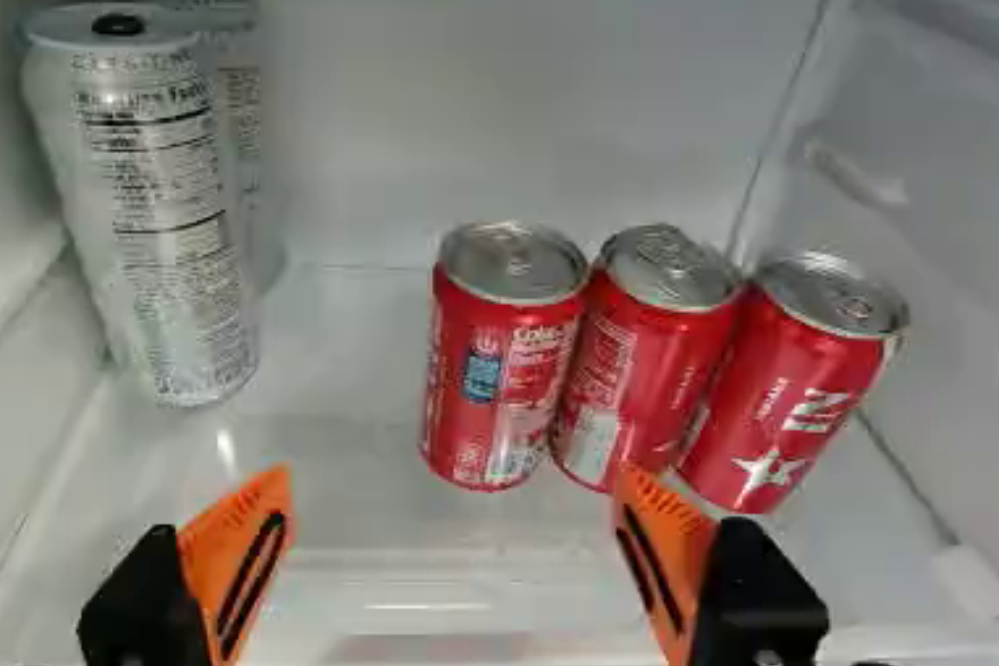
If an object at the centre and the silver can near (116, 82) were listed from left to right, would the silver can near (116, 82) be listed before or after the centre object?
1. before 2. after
1.
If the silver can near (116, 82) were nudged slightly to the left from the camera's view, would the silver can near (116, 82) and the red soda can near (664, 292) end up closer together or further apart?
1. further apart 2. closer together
1.
